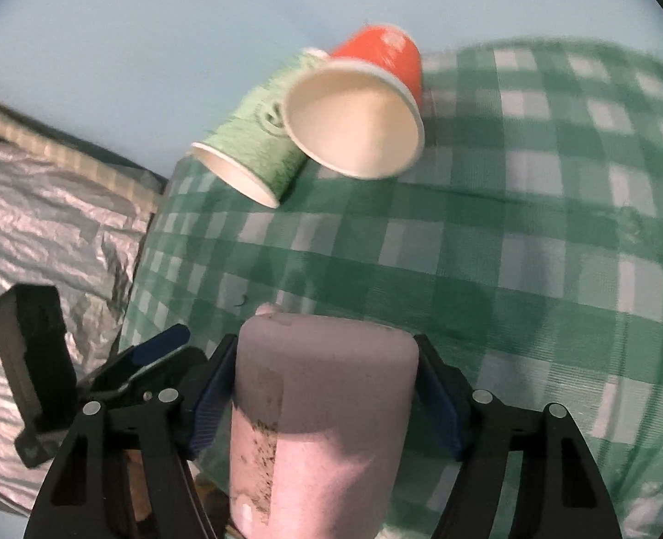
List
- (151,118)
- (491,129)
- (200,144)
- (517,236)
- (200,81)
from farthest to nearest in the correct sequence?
(151,118) → (200,81) → (200,144) → (491,129) → (517,236)

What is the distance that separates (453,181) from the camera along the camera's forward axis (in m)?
0.154

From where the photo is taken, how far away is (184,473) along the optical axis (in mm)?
46

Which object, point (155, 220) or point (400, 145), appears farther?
point (155, 220)

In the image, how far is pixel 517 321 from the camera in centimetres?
11.4

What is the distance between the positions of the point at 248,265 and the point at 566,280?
22.3 cm

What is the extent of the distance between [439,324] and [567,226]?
0.293 ft

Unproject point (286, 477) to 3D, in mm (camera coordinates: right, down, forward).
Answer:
(-13, 64, 70)

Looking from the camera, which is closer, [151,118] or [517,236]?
[517,236]

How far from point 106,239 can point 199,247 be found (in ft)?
1.300

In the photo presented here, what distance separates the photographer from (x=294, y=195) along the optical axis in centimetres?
22.5

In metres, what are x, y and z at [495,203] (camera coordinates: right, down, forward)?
(0.091, -0.036, 0.136)

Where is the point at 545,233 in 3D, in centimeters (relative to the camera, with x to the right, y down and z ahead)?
(11.1, -1.8, 11.6)

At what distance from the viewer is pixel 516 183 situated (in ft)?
0.430

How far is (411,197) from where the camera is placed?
0.167m

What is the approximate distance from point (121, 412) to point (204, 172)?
35.4 cm

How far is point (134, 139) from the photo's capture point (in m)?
0.394

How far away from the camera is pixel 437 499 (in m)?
0.102

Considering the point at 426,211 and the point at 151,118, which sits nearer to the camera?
the point at 426,211

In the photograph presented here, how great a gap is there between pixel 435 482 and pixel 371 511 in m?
0.055

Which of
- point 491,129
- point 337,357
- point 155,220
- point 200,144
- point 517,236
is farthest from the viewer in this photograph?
point 155,220

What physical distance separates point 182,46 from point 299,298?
0.302 metres

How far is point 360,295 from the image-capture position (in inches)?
6.53
